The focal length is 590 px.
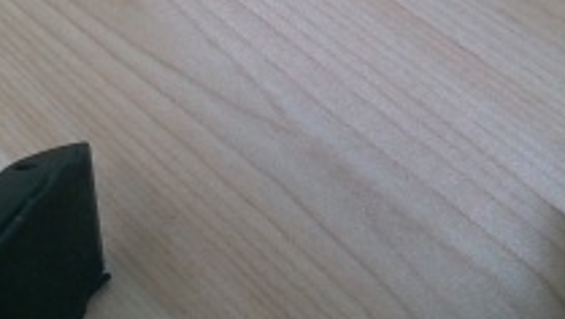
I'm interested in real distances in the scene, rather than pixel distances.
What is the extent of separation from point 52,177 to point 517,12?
9.6cm

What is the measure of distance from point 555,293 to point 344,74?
54 mm

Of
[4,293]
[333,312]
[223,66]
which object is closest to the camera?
[4,293]

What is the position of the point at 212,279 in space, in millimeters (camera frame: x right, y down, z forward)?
(-12, 20, 99)

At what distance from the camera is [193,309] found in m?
0.097

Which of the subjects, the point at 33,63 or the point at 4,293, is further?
the point at 33,63

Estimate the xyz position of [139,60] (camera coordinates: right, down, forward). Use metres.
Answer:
(-0.029, -0.020, 0.118)

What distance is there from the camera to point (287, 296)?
97mm

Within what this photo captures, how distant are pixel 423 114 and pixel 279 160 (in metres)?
0.029

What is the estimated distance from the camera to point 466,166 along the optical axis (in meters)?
0.106

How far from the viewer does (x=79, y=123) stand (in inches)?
4.41

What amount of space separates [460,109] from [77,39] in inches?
3.08

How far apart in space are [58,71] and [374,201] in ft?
0.220

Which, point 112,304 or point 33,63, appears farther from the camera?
point 33,63

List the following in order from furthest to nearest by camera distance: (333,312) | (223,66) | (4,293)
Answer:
(223,66) > (333,312) > (4,293)

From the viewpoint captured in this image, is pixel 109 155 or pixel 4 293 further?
pixel 109 155

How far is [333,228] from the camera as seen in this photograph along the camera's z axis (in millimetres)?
102

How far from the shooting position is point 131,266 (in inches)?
3.93

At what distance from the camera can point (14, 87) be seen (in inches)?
4.56

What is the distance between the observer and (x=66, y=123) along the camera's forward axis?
4.41 inches

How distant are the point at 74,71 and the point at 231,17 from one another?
3.3cm

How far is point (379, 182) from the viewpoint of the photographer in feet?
0.344

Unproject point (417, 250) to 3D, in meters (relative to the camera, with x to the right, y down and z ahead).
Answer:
(0.023, 0.015, 0.099)
